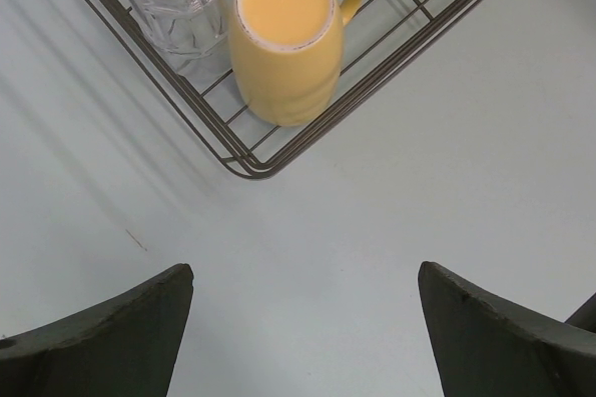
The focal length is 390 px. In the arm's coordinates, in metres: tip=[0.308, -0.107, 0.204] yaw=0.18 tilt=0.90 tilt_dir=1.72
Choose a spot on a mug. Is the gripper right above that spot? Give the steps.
Mug: pixel (286, 25)
Spot straight below the gripper: (298, 247)
Gap right in the image ≈ -0.006 m
Gap up in the image ≈ 0.128 m
Image right, in the arm's axes = (cos(yaw), sin(yaw)) = (cos(0.18), sin(0.18)) = (0.984, 0.179)
Image up, in the arm's axes = (-sin(yaw), cos(yaw)) = (-0.179, 0.984)
Move = gap right × image right + gap up × image up = -0.006 × (0.984, 0.179) + 0.128 × (-0.179, 0.984) = (-0.029, 0.125) m
New position = tip + move = (0.308, -0.107) + (-0.029, 0.125) = (0.279, 0.018) m
Length of the move = √((-0.029)² + 0.125²) = 0.128 m
Lined up (within 0.02 m)? 0.128 ≥ 0.02, so no
